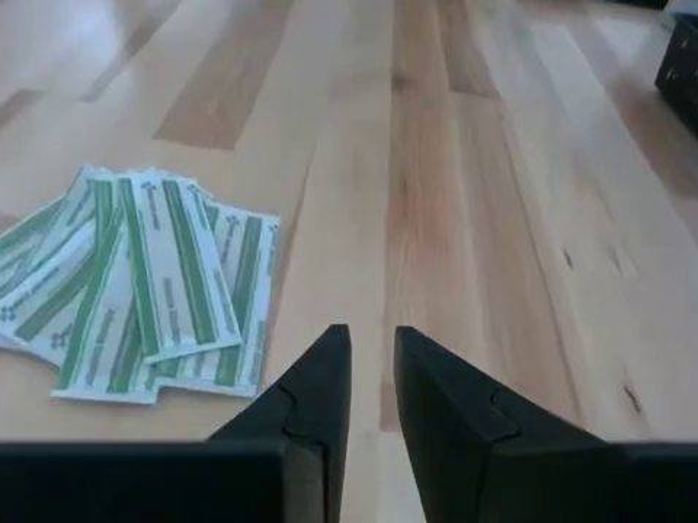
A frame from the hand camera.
Give the depth of the spot at pixel <442, 366> relative to the camera.
=> 8.4 centimeters
Depth of the spot at pixel <527, 382> from the viewer?
=> 19.1 centimeters
which one is more distant the spot at pixel <531, 60> or the spot at pixel <23, 414>
=> The spot at pixel <531, 60>
I'd like the distance from the camera to the spot at pixel <23, 240>.
=> 19.1 centimeters
What is the distance between the camera and the spot at pixel <436, 93>?
=> 34.7 centimeters
Report the point-to-point distance between the spot at pixel <527, 382> and the spot at pixel <23, 240>.
=> 21.5 centimeters
Tell me the distance between the spot at pixel <23, 414> and the spot at pixel <531, 60>.
=> 43.7 centimeters
